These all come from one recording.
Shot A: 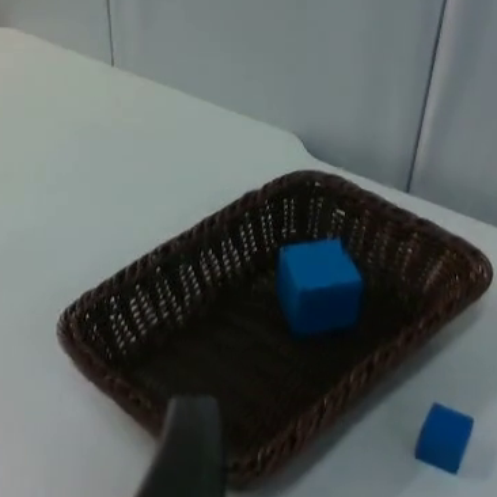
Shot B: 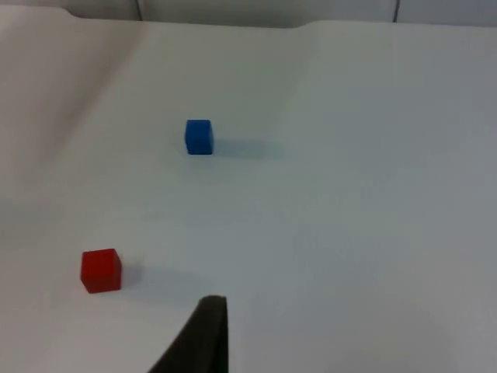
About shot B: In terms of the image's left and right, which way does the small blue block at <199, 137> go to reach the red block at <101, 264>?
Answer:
left
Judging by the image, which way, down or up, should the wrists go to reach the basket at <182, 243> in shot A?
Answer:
up
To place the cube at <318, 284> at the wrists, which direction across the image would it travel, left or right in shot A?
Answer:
left
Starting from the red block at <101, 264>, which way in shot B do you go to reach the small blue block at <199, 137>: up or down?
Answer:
up
